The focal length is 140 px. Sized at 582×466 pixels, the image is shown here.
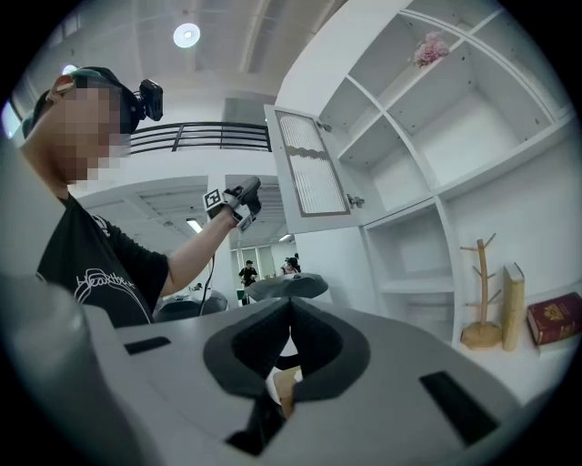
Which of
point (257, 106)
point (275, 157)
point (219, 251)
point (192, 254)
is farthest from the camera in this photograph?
point (257, 106)

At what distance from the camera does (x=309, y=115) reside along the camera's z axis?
0.604 metres

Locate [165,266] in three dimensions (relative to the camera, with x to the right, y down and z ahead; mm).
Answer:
(-336, 95, 284)

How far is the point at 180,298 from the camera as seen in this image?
1.885 ft

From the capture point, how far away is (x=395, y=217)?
375 millimetres

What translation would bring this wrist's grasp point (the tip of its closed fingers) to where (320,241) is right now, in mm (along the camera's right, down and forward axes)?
(260, 40, 1052)

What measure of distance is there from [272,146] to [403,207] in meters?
0.481

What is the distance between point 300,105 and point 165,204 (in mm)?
2879

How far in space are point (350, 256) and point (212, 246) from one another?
80.2 cm

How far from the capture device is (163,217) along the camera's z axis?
8.258 feet

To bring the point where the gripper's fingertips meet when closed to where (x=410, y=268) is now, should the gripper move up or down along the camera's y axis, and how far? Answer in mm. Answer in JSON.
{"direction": "down", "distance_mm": 116}

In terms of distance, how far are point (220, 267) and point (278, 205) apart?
2227 millimetres

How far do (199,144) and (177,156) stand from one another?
0.553m

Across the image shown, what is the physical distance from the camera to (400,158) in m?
0.482

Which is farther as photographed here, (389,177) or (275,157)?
(389,177)

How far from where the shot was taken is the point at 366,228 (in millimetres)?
475

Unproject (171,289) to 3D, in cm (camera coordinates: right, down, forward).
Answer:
(-33.6, 16.6, 29.5)

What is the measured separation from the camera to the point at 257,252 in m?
5.253

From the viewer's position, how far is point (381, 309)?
16.75 inches

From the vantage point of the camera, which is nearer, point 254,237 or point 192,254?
point 192,254

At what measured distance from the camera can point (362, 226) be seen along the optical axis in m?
0.492

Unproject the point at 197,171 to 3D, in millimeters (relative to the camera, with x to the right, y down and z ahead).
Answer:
(-1156, -735, 1434)

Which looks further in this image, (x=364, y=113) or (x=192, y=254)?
(x=364, y=113)

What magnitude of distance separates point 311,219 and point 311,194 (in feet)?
0.306

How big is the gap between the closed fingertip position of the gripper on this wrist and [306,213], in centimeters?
33.8

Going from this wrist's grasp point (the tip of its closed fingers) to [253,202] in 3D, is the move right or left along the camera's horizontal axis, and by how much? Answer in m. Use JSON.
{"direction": "left", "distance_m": 0.119}

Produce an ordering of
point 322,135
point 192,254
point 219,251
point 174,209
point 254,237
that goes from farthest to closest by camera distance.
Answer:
1. point 254,237
2. point 174,209
3. point 219,251
4. point 322,135
5. point 192,254
